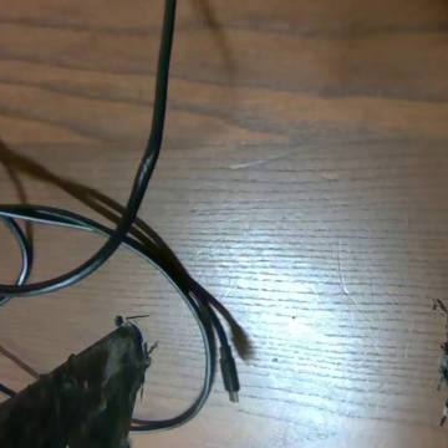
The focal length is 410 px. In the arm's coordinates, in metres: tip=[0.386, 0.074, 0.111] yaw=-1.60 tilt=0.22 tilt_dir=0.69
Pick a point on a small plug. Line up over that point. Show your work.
Small plug: pixel (227, 356)
Spot straight below the gripper: (319, 229)
Error right in the image ≈ -0.054 m
Error up in the image ≈ -0.084 m
Image right, in the arm's axes = (cos(yaw), sin(yaw)) = (cos(-1.60), sin(-1.60)) = (-0.029, -1.000)
Image up, in the arm's axes = (-sin(yaw), cos(yaw)) = (1.000, -0.029)
Move = error right × image right + error up × image up = -0.054 × (-0.029, -1.000) + (-0.084) × (1.000, -0.029) = (-0.082, 0.056) m
New position = tip + move = (0.386, 0.074) + (-0.082, 0.056) = (0.304, 0.130) m
Length of the move = √((-0.082)² + 0.056²) = 0.099 m
Lined up before the move (within 0.02 m)? 0.099 ≥ 0.02, so no
